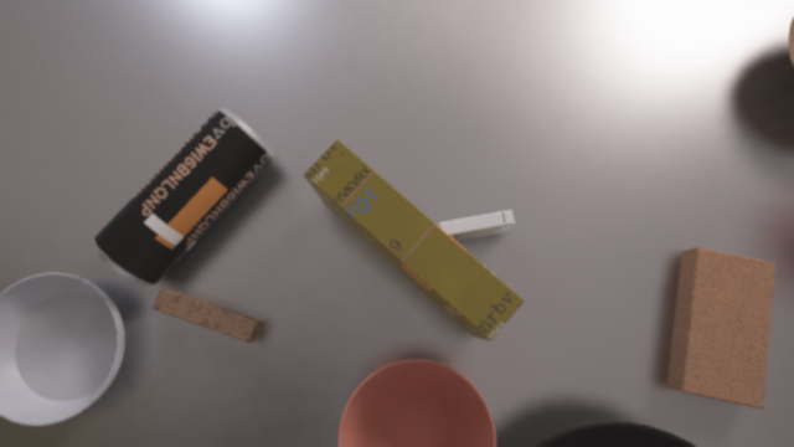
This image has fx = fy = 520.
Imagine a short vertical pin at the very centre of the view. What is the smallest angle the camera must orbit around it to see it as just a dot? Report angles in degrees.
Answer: 10 deg
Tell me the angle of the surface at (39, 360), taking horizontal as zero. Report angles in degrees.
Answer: 0 deg
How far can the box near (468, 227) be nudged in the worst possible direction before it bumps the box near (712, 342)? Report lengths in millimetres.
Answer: 134 mm
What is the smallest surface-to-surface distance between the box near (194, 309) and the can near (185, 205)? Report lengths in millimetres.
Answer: 5 mm
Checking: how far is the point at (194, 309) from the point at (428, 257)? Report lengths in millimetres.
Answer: 182 mm
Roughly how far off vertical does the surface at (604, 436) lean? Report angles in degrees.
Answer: 49 deg
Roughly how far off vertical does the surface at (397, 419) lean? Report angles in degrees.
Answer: 90 deg
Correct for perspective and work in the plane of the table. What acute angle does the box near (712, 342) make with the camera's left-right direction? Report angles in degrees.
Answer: 78 deg
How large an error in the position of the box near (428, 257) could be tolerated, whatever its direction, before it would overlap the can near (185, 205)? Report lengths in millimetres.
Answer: 49 mm
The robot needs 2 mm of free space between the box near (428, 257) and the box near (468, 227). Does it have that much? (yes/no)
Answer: yes
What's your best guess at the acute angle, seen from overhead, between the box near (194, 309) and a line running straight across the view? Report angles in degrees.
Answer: 18 deg
